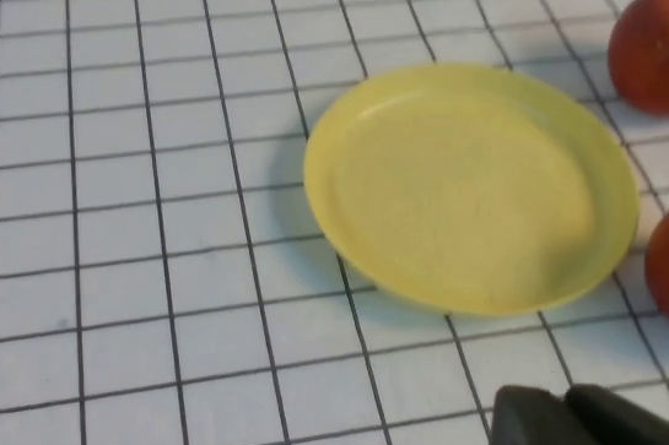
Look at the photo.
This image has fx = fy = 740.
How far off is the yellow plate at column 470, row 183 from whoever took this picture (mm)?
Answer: Its depth is about 446mm.
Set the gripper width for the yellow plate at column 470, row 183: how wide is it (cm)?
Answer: About 18.6cm across.
